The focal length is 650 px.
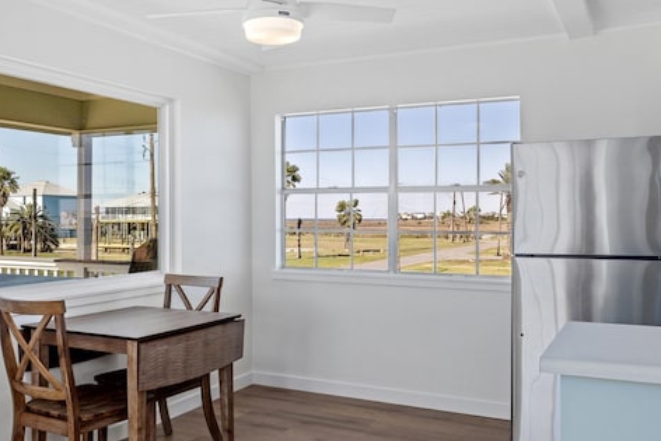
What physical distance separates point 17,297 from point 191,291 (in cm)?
126

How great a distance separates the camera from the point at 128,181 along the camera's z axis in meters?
4.08

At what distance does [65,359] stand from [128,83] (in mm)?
1811

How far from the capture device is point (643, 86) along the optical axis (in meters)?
3.78

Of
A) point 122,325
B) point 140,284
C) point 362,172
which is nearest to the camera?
point 122,325

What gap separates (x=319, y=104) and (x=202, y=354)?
7.29 ft

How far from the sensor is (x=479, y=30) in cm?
391

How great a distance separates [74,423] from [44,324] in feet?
1.42

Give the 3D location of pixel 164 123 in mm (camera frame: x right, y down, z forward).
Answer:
(-1060, -616, 4184)

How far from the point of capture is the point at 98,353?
357 centimetres

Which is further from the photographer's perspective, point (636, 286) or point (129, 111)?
point (129, 111)

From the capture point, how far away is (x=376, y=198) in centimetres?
461

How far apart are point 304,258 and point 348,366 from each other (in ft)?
2.80

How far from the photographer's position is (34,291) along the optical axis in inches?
131

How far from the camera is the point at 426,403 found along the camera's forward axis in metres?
4.31

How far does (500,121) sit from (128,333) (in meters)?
2.66

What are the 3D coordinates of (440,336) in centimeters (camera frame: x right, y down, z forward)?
(72, 77, 428)

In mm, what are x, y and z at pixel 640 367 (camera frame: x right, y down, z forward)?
(799, 379, 1670)

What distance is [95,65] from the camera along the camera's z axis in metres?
3.59

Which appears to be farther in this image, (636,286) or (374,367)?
(374,367)

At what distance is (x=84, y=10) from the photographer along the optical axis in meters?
3.45

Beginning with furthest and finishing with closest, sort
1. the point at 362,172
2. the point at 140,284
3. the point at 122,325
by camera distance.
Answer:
1. the point at 362,172
2. the point at 140,284
3. the point at 122,325

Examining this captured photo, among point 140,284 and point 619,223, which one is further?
point 140,284
